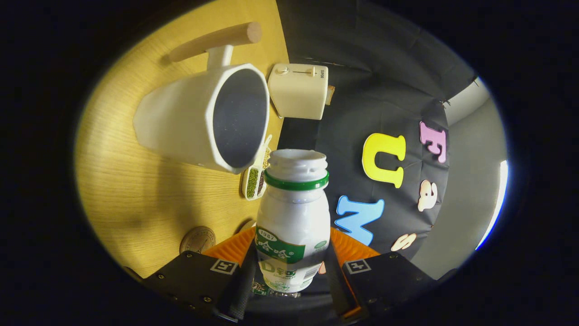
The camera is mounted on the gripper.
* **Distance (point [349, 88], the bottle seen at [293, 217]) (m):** 0.98
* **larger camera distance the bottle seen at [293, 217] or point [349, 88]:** point [349, 88]
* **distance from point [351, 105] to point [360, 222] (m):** 0.75
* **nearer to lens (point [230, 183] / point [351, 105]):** point [230, 183]
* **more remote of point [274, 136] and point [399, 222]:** point [399, 222]
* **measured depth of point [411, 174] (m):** 0.71
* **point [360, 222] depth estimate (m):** 0.69
